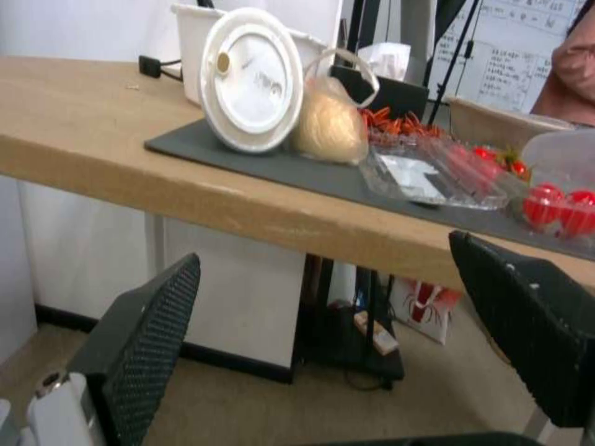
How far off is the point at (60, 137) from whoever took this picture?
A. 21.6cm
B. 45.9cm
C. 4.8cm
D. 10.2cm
A

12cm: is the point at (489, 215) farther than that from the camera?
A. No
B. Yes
B

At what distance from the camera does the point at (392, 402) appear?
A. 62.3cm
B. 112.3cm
B

